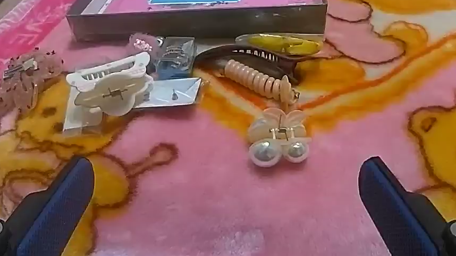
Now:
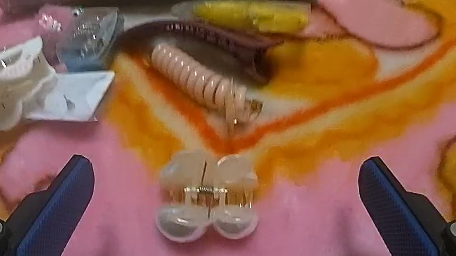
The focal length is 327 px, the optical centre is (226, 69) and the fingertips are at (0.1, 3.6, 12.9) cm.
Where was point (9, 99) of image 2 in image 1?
[127, 92]
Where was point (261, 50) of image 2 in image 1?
[295, 63]
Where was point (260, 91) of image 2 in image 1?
[296, 87]
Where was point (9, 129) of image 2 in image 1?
[123, 115]
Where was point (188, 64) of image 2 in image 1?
[252, 72]
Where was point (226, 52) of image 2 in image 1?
[272, 65]
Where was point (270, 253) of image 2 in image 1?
[318, 171]
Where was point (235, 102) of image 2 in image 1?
[287, 91]
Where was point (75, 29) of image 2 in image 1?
[163, 50]
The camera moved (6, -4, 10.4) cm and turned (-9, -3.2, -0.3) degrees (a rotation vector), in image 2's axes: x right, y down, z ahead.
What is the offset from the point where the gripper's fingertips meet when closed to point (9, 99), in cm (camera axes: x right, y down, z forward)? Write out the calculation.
Match in image 1: (127, 92)
Lens distortion: too large to triangulate
Depth: about 16.0 cm
Right of the camera: about -12.7 cm
Down from the camera: about 1.8 cm
From the fingertips = (right, down, depth) - fingertips = (-12.7, 1.8, 16.0) - (0.1, 3.6, 12.9) = (-12.8, -1.8, 3.1) cm
Would closing now pinch that exact spot? no
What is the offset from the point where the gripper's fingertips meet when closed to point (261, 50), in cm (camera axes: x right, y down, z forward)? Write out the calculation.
Match in image 1: (295, 63)
Lens distortion: small
Without the rotation = (295, 63) rotated by (9, 3.2, 0.3) degrees = (316, 11)
Parallax in x = 316 - 261 = 55 px
Pixels from centre = 316 - 226 = 90 px
Depth = (focal length * move right - pixels from centre * move ahead) / parallax = (327 * 6 - 90 * 10.4) / 55 = (1962 - 936) / 55 = 1026 / 55 = 18.7 cm
Right of the camera = (x - centre x) * depth / focal length = (261 - 226) * 18.7 / 327 = 2.0 cm
Down from the camera = (y - centre y) * depth / focal length = (50 - 69) * 18.7 / 327 = -1.1 cm
From the fingertips = (right, down, depth) - fingertips = (2.0, -1.1, 18.7) - (0.1, 3.6, 12.9) = (1.9, -4.7, 5.8) cm
Would closing now pinch that exact spot? no
